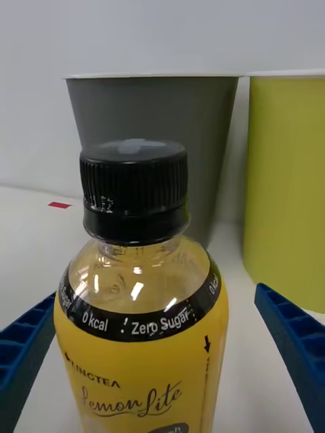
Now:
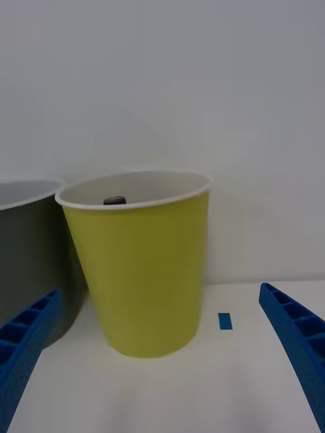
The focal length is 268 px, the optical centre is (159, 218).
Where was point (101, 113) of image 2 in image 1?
out of view
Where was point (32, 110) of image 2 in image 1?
out of view
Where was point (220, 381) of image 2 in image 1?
out of view
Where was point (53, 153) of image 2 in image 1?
[219, 35]
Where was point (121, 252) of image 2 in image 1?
out of view
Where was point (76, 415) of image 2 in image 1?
[229, 343]
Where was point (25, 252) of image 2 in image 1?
[194, 140]
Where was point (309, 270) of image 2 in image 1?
out of view
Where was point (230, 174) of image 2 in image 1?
out of view
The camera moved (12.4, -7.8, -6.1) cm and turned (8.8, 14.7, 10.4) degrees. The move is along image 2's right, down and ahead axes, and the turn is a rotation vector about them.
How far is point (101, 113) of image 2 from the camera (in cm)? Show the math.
Match in image 1: out of view, so can't triangulate
Depth by eye ≈ 42.1 cm
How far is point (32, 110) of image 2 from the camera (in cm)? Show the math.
Match in image 1: out of view, so can't triangulate
Depth by eye ≈ 42.3 cm
